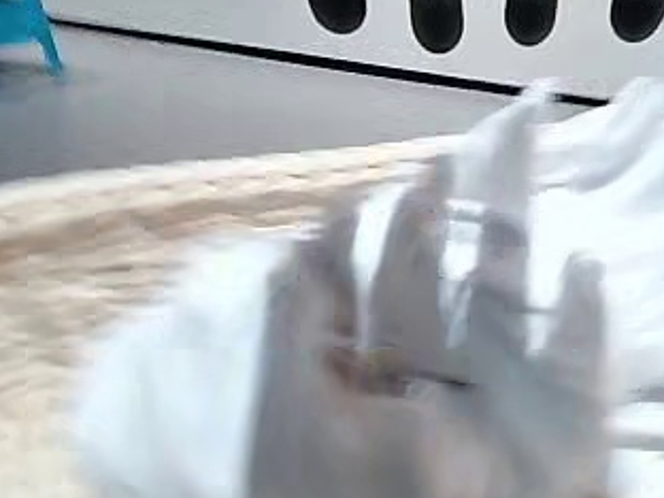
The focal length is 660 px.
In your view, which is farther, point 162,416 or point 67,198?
point 67,198

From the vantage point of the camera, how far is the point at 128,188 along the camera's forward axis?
216 mm

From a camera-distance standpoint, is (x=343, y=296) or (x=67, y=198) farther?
(x=67, y=198)

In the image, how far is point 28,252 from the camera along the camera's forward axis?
0.209 meters

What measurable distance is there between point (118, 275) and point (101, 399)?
0.232 ft

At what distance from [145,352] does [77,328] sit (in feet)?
0.233

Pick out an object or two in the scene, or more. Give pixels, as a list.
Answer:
- cloth (437, 350)

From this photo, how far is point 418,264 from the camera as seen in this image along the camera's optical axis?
166mm

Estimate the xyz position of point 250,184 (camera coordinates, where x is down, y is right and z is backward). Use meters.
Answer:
(-0.021, -0.026, -0.225)

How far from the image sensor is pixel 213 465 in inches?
5.14

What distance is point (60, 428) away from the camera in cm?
20.0

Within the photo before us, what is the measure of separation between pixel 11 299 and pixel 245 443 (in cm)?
10.9

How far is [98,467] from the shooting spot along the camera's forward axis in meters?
0.143

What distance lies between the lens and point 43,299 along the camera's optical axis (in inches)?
8.26

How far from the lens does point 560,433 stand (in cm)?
15.9

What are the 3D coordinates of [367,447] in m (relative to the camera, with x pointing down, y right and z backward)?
(0.039, 0.007, -0.135)
